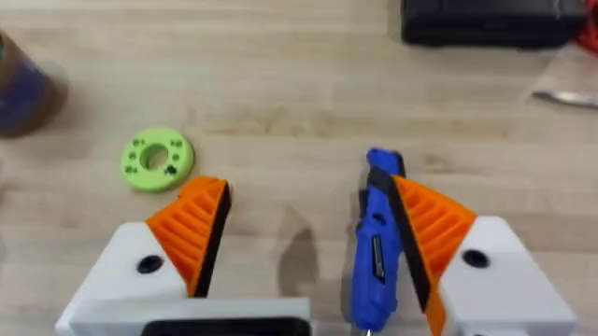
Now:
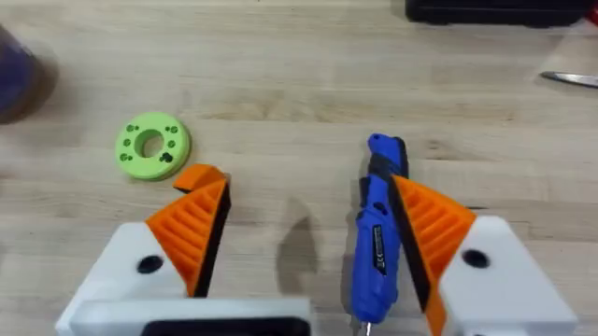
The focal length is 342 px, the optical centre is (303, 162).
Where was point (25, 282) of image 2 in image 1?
[24, 293]
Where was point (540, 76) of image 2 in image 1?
[532, 95]
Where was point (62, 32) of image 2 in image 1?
[75, 52]
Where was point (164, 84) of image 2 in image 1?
[171, 101]
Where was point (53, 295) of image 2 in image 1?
[52, 306]
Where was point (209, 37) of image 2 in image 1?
[215, 58]
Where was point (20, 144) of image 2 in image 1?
[28, 157]
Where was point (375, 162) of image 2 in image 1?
[373, 175]
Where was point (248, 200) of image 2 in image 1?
[249, 211]
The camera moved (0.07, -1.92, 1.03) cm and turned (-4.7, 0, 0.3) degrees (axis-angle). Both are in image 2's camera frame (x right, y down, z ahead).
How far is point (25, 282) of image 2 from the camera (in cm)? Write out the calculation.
In image 1: (24, 293)
Lens distortion: small
Corrected for the turn = (24, 293) rotated by (4.7, 0, -0.3) degrees = (32, 263)
Shift in y = 263 - 282 = -19 px
Pixels from centre = 263 - 162 = 101 px
Depth = (focal length * move down - pixels from centre * move ahead) / shift = (342 * (-1.92) - 101 * 1.03) / (-19) = (-656.64 - 104.03) / (-19) = -760.67 / (-19) = 40.0 cm
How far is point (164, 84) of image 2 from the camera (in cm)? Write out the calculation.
In image 1: (171, 101)
Lens distortion: small
Corrected for the turn = (171, 101) rotated by (4.7, 0, -0.3) degrees = (168, 72)
Shift in y = 72 - 84 = -12 px
Pixels from centre = 72 - 162 = -90 px
Depth = (focal length * move down - pixels from centre * move ahead) / shift = (342 * (-1.92) - (-90) * 1.03) / (-12) = (-656.64 - (-92.7)) / (-12) = -563.94 / (-12) = 47.0 cm
